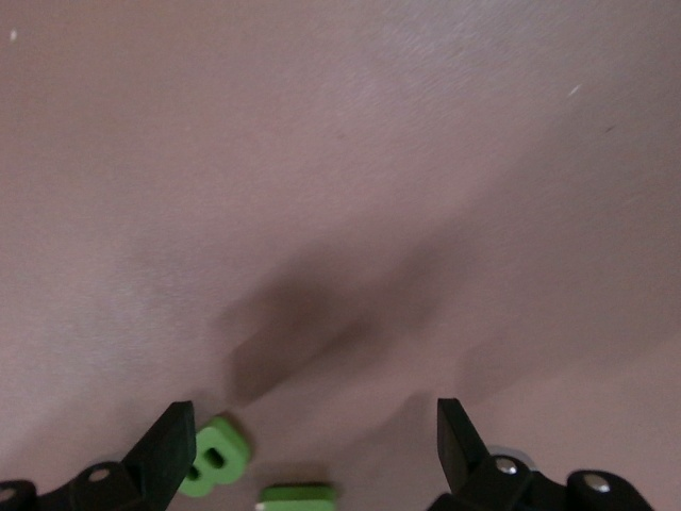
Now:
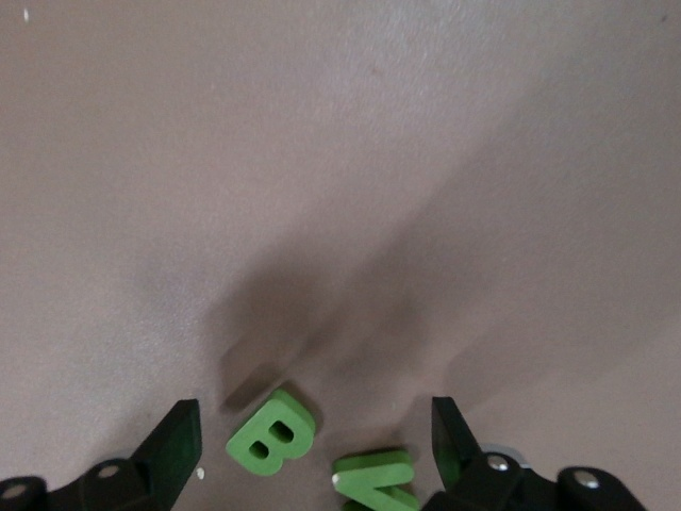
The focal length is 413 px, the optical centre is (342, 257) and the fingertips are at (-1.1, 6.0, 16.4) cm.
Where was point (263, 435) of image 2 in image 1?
[197, 460]
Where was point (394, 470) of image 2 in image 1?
[316, 505]
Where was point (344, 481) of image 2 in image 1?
[268, 510]
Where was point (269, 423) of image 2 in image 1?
[204, 449]
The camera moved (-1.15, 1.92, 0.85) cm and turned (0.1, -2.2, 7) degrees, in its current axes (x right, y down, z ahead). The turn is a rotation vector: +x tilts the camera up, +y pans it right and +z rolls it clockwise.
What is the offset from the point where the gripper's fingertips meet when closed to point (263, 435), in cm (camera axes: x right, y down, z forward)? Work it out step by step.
Match in image 1: (197, 460)
Lens distortion: small
Without the rotation = (197, 460) rotated by (-0.1, 2.2, -7) degrees = (240, 474)
Parallax in y = 474 - 435 = 39 px
Pixels from centre = 474 - 257 = 217 px
Depth = (focal length * move down - pixels from centre * move ahead) / parallax = (413 * 1.92 - 217 * 0.85) / 39 = (792.96 - 184.45) / 39 = 608.51 / 39 = 15.6 cm
Right of the camera = (x - centre x) * depth / focal length = (263 - 342) * 15.6 / 413 = -3.0 cm
Down from the camera = (y - centre y) * depth / focal length = (435 - 257) * 15.6 / 413 = 6.7 cm
From the fingertips = (right, down, depth) - fingertips = (-3.0, 6.7, 15.6) - (-1.1, 6.0, 16.4) = (-1.9, 0.7, -0.8) cm
Would closing now pinch that exact spot? yes
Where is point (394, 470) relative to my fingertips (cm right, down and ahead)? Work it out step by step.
Match in image 1: (316, 505)
Lens distortion: small
Without the rotation = (316, 505) rotated by (-0.1, 2.2, -7) degrees = (362, 506)
Parallax in y = 506 - 470 = 36 px
Pixels from centre = 506 - 257 = 249 px
Depth = (focal length * move down - pixels from centre * move ahead) / parallax = (413 * 1.92 - 249 * 0.85) / 36 = (792.96 - 211.65) / 36 = 581.31 / 36 = 16.1 cm
Right of the camera = (x - centre x) * depth / focal length = (394 - 342) * 16.1 / 413 = 2.0 cm
Down from the camera = (y - centre y) * depth / focal length = (470 - 257) * 16.1 / 413 = 8.3 cm
From the fingertips = (right, down, depth) - fingertips = (2.0, 8.3, 16.1) - (-1.1, 6.0, 16.4) = (3.1, 2.3, -0.3) cm
Would closing now pinch that exact spot? no
